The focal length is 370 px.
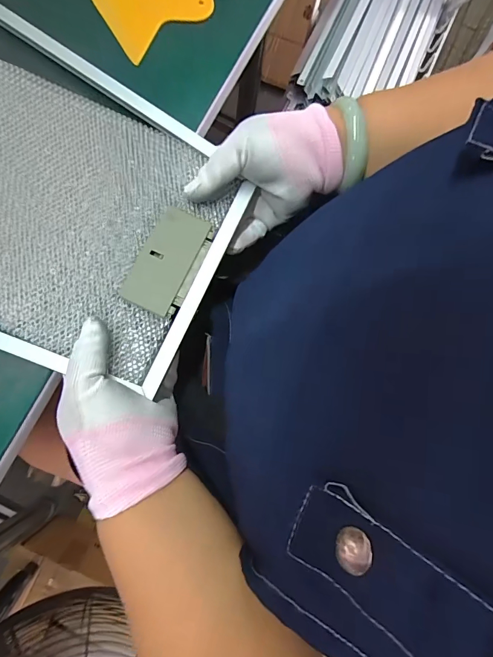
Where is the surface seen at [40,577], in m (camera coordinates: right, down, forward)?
(-0.417, 0.505, 0.755)

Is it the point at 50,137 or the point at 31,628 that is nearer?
the point at 50,137

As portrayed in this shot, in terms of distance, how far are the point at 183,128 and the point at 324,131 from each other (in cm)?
11.8

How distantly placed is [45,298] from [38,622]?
60.1cm

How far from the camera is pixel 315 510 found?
0.455 ft

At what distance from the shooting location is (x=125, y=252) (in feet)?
0.973

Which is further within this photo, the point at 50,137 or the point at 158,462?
the point at 50,137

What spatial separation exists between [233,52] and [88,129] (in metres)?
0.430

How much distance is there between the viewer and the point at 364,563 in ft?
0.418

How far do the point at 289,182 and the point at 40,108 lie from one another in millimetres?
223

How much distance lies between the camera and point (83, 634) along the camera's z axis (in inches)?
22.97

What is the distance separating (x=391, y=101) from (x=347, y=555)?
30.9 centimetres

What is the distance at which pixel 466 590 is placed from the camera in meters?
0.104

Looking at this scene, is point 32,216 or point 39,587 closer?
point 32,216

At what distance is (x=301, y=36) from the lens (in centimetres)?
120.9

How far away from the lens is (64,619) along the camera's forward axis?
1.959ft

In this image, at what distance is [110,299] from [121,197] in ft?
0.290

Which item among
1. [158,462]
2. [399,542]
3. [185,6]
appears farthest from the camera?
[185,6]

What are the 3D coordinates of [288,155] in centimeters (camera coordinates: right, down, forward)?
(3.2, -13.1, 28.1)

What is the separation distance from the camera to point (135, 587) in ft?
0.716

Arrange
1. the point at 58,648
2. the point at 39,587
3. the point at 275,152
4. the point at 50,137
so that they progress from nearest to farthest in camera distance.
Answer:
the point at 275,152, the point at 50,137, the point at 58,648, the point at 39,587

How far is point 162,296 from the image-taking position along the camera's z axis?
0.948 ft

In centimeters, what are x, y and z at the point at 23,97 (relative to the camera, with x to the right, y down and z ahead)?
(-19.0, -19.7, 31.7)
